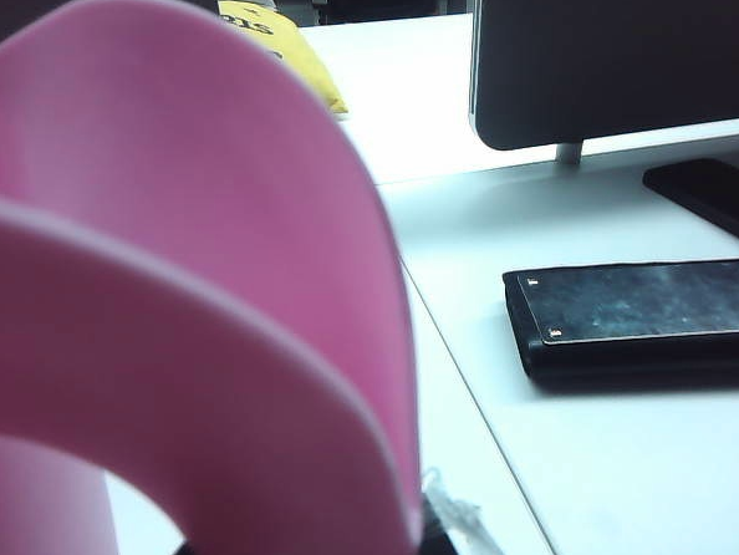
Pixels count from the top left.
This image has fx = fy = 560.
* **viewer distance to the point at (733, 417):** 27.8 cm
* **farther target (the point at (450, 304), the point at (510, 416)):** the point at (450, 304)
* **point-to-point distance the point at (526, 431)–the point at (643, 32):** 37.4 cm
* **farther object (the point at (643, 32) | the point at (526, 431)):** the point at (643, 32)
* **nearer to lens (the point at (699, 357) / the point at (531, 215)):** the point at (699, 357)
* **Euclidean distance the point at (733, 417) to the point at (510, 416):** 10.9 cm
